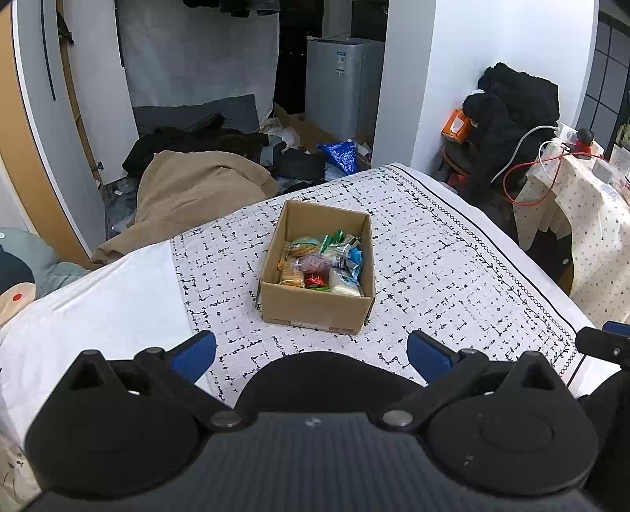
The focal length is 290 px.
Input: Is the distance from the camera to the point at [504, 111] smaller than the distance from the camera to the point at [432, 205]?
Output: No.
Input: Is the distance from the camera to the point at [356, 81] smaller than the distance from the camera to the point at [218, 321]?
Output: No.
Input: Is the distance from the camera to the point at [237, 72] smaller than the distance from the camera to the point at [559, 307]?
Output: No.
